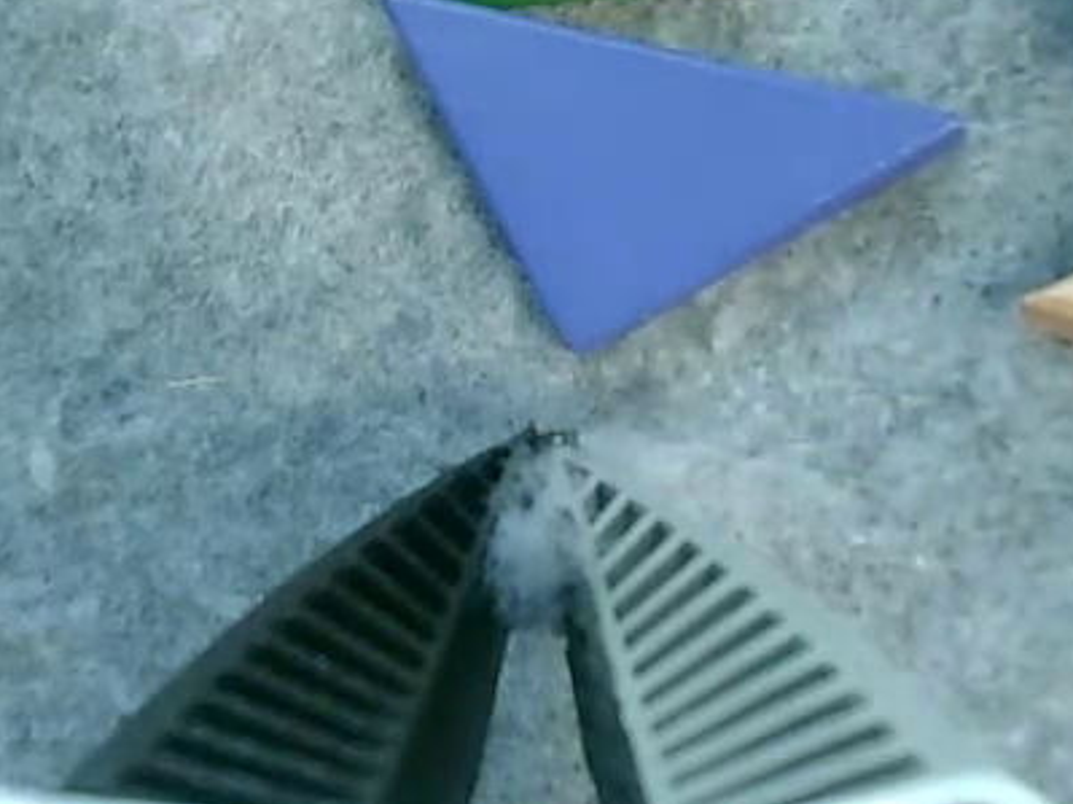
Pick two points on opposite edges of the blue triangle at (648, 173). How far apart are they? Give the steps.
Physical span: about 3.1 cm
Endpoints: (611, 342), (675, 53)
Span in the image = sqrt((675 - 611)^2 + (342 - 53)^2) = 296 px
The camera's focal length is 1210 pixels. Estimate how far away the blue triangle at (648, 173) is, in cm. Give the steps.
Distance from the camera = focal length * physical span / span in the image = 1210 * 3.1 / 296 = 12.7 cm
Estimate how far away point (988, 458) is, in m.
0.126
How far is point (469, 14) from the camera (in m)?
0.132
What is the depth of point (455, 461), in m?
0.137
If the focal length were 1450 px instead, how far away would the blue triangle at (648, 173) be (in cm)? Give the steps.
Distance from the camera = focal length * physical span / span in the image = 1450 * 3.1 / 296 = 15.2 cm
